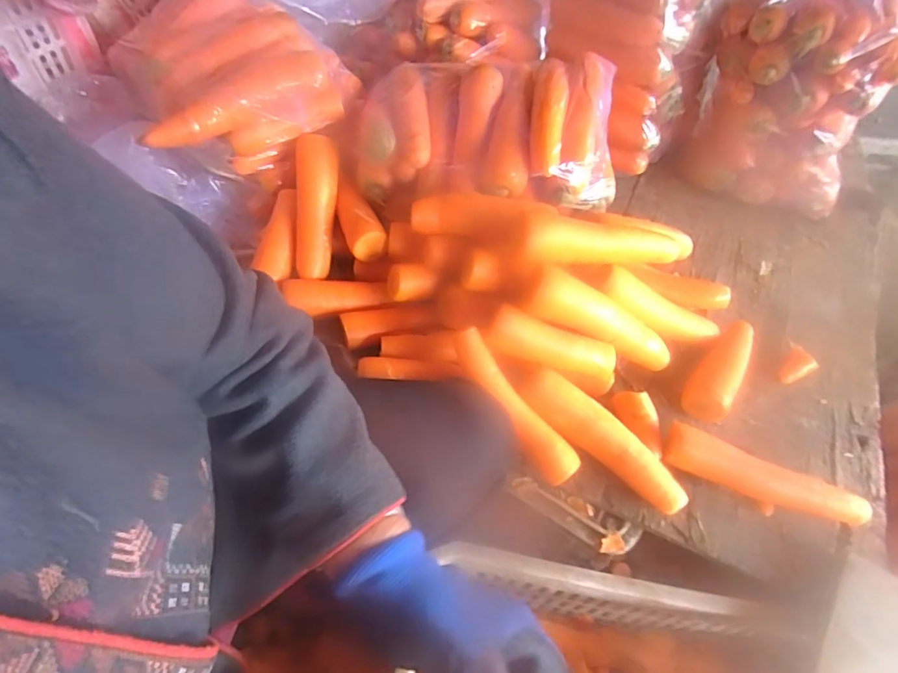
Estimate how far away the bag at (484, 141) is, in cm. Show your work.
Edge pixels: (353, 131), (607, 131)
Physical size ≈ 33.6 cm
Size in pixels = 607 − 353 = 254 px
Focal length ≈ 490 px
Distance = focal length × physical size / size in pixels = 490 × 33.6 / 254 = 64.8 cm
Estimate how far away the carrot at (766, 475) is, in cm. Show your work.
Edge pixels: (666, 440), (866, 523)
Physical size ≈ 23.3 cm
Size in pixels = √((866 − 666)² + (523 − 440)²) = 217 px
Distance = focal length × physical size / size in pixels = 490 × 23.3 / 217 = 52.6 cm
